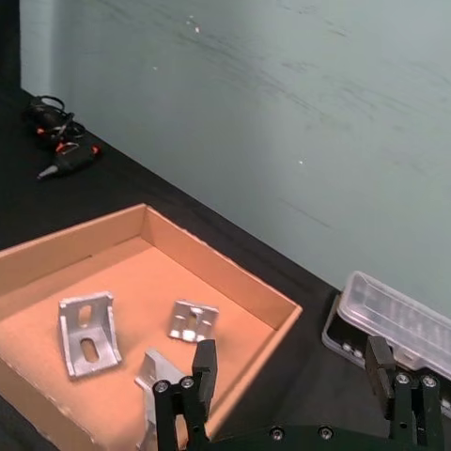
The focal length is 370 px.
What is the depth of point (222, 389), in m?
0.288
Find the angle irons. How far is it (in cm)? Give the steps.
Position in the image: (88, 333)
Edges: (83, 297), (95, 373)
Size in the image = sqrt((95 - 83)^2 + (373 - 297)^2) = 77 px
True size: about 5.5 cm
Distance = focal length * true size / size in the image = 370 * 5.5 / 77 = 26.4 cm
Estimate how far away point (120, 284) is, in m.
0.339
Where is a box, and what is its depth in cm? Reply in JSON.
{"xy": [227, 272], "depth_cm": 37.3}
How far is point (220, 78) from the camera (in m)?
0.763
